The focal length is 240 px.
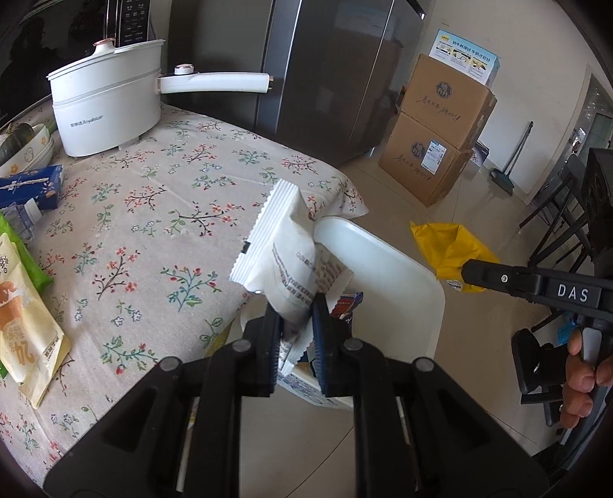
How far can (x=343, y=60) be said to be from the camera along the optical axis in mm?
468

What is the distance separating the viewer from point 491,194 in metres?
1.355

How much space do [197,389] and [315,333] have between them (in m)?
0.050

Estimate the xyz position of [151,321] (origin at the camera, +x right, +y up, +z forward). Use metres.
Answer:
(-0.114, -0.063, 0.152)

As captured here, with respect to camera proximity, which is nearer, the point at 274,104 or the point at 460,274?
the point at 460,274

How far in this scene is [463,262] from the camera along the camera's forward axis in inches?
6.23

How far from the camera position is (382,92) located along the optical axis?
0.765 meters

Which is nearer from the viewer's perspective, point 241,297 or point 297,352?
point 297,352

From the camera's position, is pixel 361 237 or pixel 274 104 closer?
pixel 361 237

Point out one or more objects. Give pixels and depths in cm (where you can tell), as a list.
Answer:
- yellow wrapper [446,249]: 17.6 cm
- blue box [31,186]
- white pot [104,111]
- floral-clothed table [161,215]: 22.5 cm
- white snack wrapper [282,251]: 10.2 cm
- white bin [399,276]: 33.8 cm

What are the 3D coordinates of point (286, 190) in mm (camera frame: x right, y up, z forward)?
(-5, 24, 112)

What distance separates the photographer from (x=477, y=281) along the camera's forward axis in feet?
0.440

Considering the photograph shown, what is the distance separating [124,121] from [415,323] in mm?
563

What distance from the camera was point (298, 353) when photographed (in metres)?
0.116

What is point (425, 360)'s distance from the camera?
2.62 inches

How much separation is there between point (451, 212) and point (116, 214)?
1.223 m

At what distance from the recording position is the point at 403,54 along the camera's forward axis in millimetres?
667

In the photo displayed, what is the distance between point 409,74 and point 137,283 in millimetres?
1275
